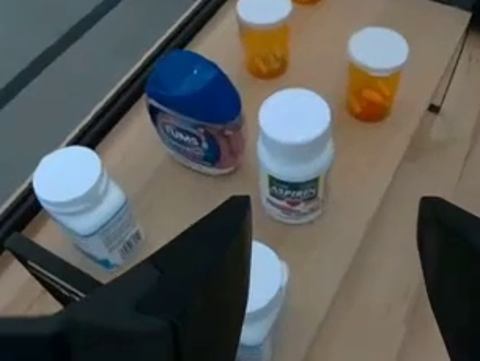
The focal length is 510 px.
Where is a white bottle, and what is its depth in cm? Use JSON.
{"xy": [81, 196], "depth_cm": 28.5}
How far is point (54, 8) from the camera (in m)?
2.02
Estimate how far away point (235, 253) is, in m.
0.09
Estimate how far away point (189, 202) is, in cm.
37.2
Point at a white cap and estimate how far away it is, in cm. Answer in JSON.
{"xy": [378, 44], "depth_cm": 38.0}
